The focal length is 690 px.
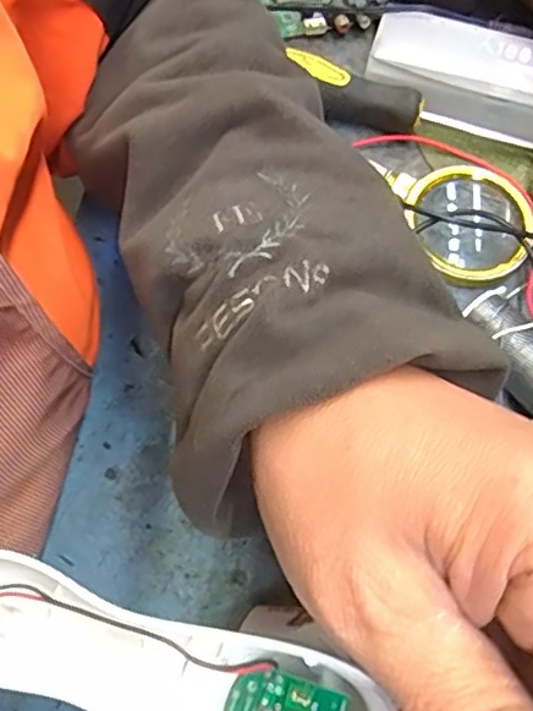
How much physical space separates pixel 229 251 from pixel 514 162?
0.845 feet

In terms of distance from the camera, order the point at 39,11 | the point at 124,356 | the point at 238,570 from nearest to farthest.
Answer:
the point at 39,11, the point at 238,570, the point at 124,356

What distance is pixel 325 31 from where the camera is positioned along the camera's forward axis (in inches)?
16.50

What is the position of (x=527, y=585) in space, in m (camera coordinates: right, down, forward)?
(0.051, 0.045, 0.134)

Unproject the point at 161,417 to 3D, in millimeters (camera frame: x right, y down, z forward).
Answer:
(-48, 28, 326)

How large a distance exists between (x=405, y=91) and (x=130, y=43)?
17.3 cm

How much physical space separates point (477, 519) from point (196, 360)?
0.309ft

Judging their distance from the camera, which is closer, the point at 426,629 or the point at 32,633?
the point at 426,629

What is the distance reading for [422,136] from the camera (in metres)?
0.382

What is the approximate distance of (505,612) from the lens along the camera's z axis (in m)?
0.139

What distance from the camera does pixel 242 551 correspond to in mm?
302

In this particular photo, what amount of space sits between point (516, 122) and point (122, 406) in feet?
0.869

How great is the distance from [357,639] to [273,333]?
7.2cm

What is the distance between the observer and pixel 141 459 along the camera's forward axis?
318 mm

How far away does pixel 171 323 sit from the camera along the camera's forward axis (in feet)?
0.726

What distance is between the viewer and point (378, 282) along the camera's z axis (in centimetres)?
20.3

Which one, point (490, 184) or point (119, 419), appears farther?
point (490, 184)

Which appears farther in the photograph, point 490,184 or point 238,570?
point 490,184

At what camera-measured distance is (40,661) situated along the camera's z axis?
0.238 m

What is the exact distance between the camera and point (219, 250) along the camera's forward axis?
0.196m

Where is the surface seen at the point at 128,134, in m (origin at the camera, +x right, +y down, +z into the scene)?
(-0.047, -0.076, 0.236)

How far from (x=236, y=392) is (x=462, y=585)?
0.067 meters

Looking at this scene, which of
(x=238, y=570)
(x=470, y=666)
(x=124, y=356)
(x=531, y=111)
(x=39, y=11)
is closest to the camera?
(x=470, y=666)
